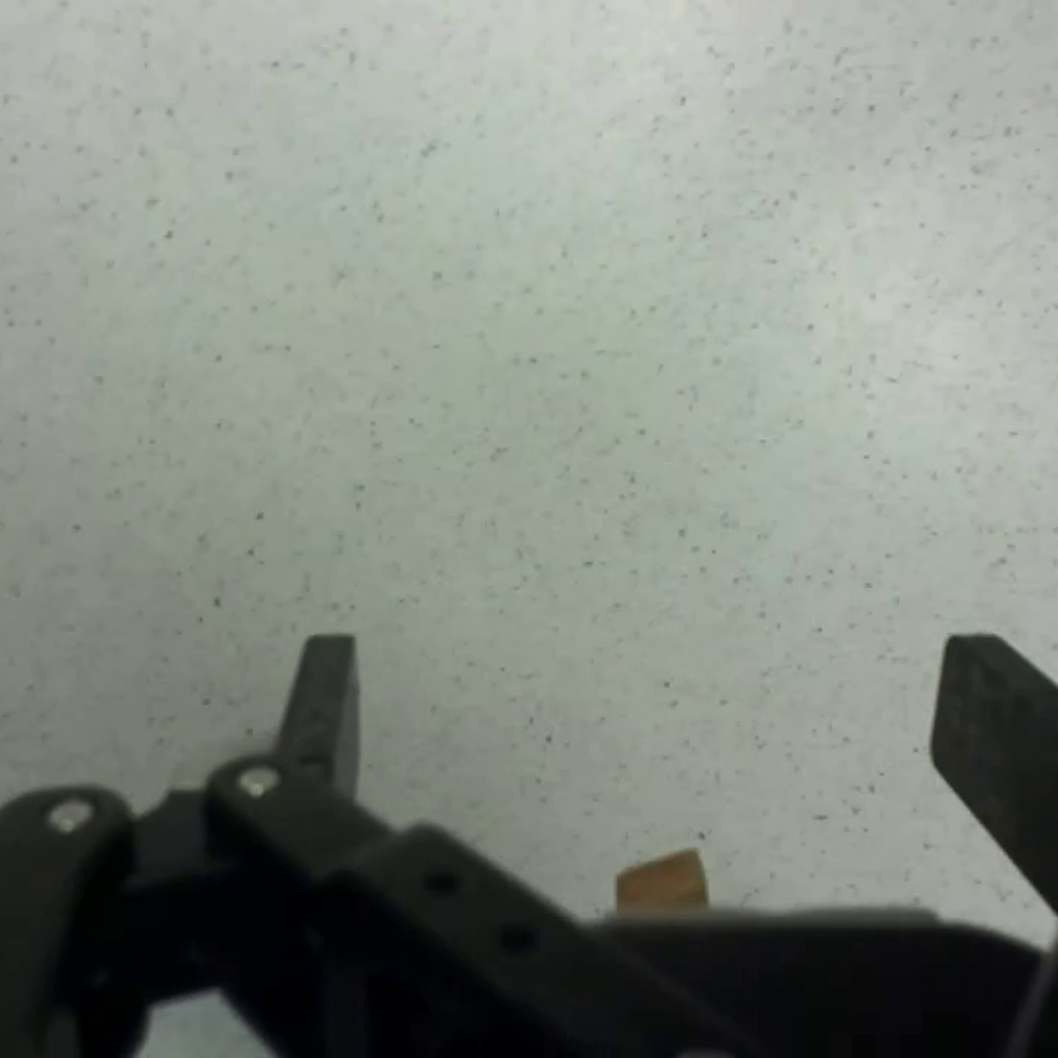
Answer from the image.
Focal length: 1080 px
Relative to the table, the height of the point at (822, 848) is 0.0 cm.
